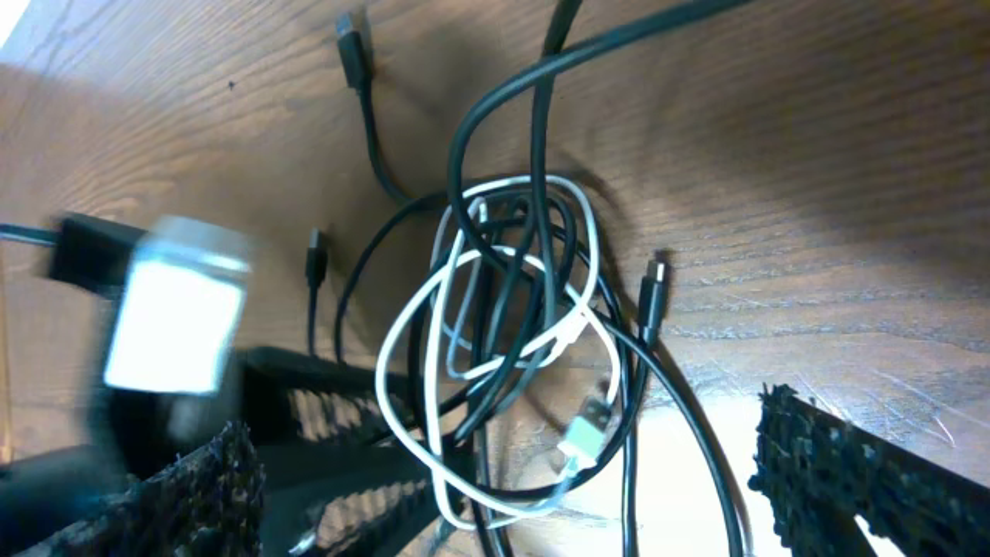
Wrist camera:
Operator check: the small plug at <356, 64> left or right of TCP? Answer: left
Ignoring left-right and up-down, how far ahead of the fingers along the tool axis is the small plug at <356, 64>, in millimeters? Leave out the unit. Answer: 231
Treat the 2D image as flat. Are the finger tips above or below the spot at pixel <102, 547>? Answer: above
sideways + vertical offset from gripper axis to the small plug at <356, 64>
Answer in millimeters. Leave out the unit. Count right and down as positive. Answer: [-76, -63]
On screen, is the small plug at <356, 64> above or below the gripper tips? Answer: above
